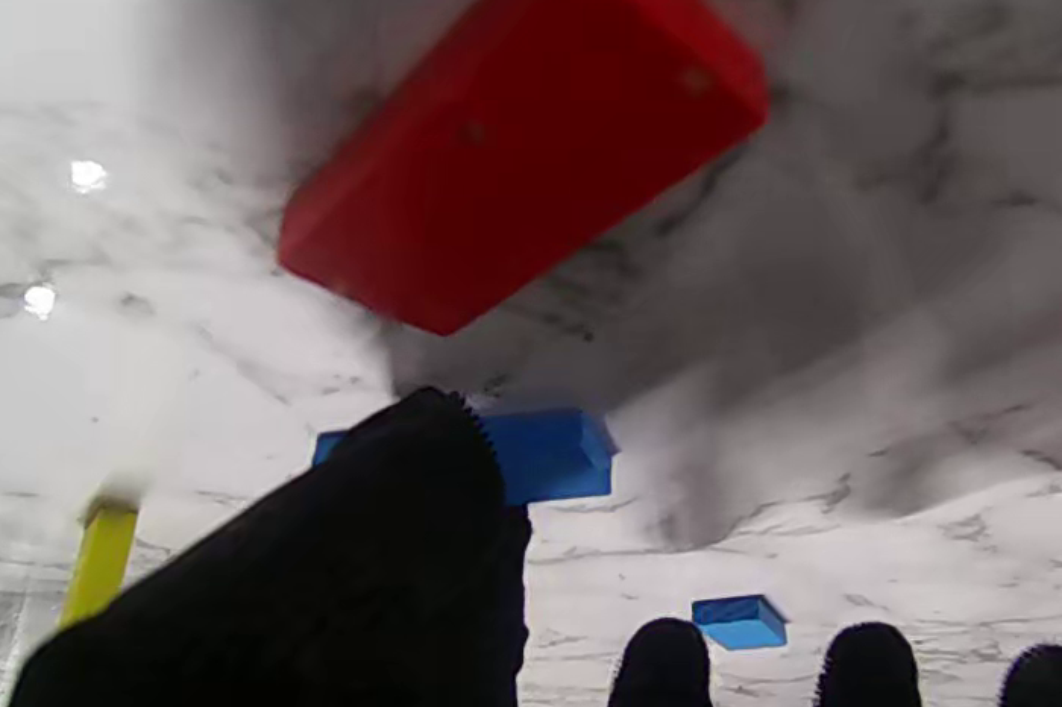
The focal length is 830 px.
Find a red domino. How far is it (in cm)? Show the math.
Pixel: (519, 116)
Edges: (420, 61), (603, 232)
Apparent span = √((603 - 420)² + (232 - 61)²) = 250 px
Real span ≈ 2.0 cm
Distance = focal length × real span / apparent span = 830 × 2.0 / 250 = 6.6 cm
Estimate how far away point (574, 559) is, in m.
0.194
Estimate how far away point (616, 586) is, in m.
0.219
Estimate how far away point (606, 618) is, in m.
0.255
